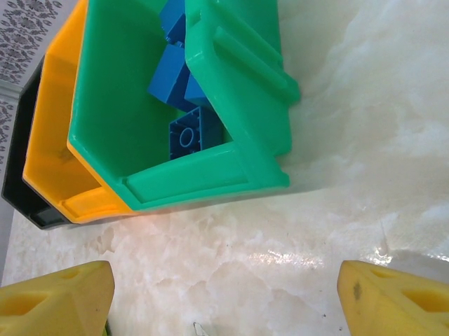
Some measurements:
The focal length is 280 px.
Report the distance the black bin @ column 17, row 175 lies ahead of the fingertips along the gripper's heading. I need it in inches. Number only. 9.4
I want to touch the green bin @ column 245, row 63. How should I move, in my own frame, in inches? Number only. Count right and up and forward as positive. 0.3, 2.5, 2.1
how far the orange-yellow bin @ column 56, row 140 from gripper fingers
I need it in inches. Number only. 9.9
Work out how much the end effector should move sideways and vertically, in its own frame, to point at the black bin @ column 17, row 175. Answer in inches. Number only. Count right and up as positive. -10.2, -3.2
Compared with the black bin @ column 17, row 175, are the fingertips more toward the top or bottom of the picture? bottom
